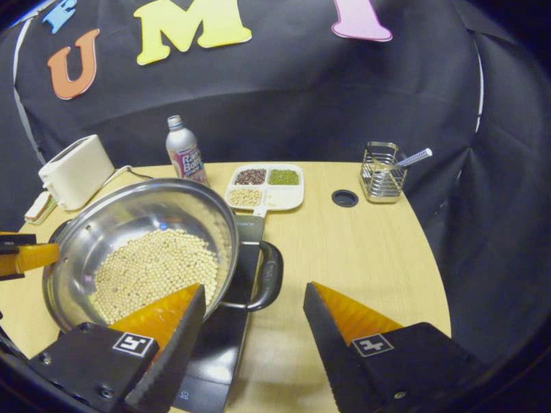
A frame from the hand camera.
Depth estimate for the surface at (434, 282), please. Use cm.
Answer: Maybe 26.6 cm.
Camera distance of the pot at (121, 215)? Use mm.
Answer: 287 mm from the camera.
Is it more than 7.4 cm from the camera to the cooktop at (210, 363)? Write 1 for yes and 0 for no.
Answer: 1
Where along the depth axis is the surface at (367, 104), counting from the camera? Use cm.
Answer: Depth: 52.1 cm.
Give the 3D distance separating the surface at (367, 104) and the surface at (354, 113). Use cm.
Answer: Roughly 5.1 cm.
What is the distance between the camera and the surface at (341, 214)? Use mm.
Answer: 404 mm.
